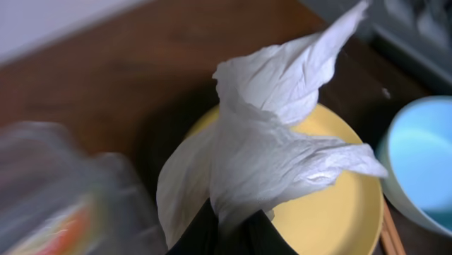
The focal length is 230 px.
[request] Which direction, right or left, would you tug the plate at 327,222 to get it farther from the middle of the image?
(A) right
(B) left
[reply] (A) right
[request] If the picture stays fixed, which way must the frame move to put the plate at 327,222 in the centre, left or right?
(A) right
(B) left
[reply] (A) right
